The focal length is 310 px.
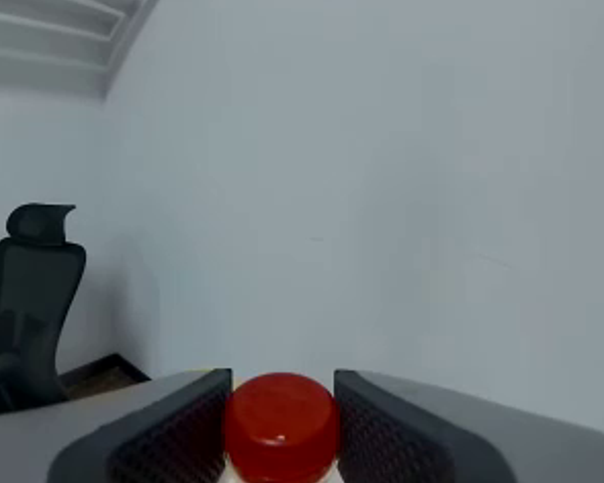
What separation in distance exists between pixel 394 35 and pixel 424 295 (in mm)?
652

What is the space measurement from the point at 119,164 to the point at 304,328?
1.146 meters

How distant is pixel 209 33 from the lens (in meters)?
0.938

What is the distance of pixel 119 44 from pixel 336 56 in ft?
3.965

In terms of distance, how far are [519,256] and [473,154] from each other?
251mm

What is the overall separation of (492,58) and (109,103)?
162.1 cm

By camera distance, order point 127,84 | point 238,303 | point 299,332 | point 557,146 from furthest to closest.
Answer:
1. point 127,84
2. point 238,303
3. point 299,332
4. point 557,146

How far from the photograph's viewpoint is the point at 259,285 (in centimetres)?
100.1

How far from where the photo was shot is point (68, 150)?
4.189 ft

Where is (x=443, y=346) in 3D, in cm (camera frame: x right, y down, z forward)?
(35.6, 26.9, 74.1)

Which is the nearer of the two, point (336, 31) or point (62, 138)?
point (336, 31)

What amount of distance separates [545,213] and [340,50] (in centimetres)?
64.0

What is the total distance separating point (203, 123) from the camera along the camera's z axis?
39.84 inches

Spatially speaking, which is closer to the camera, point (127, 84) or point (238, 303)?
point (238, 303)

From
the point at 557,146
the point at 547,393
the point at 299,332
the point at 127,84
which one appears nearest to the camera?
the point at 557,146

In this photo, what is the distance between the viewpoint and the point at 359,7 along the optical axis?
0.685 meters

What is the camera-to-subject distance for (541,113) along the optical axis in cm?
54.8

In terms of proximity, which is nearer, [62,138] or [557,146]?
[557,146]

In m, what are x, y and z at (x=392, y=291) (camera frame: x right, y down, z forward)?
(0.231, 0.131, 0.788)

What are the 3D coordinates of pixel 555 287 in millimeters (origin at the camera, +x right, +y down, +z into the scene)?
(567, 112, 593)

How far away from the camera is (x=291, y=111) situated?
0.839 metres

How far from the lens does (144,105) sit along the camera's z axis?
1.172m

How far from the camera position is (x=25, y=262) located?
0.919 metres
